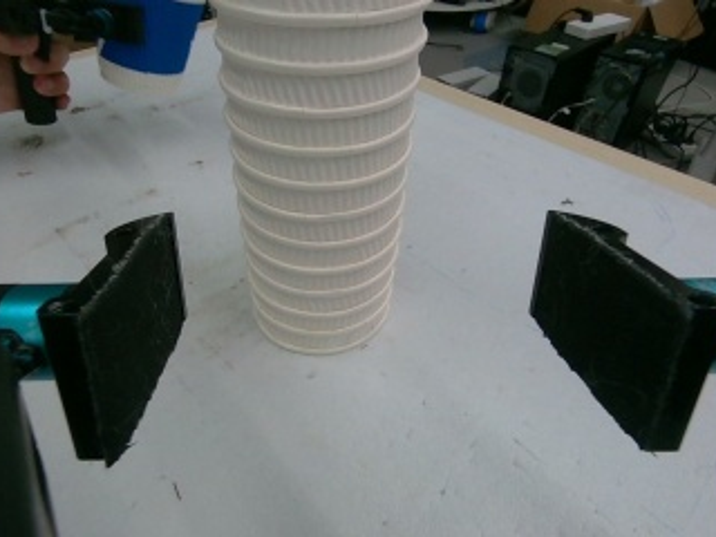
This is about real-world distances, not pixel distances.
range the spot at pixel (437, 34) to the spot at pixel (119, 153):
2.72m
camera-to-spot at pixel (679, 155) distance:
1.72m
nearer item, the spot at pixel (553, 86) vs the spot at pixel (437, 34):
the spot at pixel (553, 86)
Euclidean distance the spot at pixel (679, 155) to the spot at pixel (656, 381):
1.98m
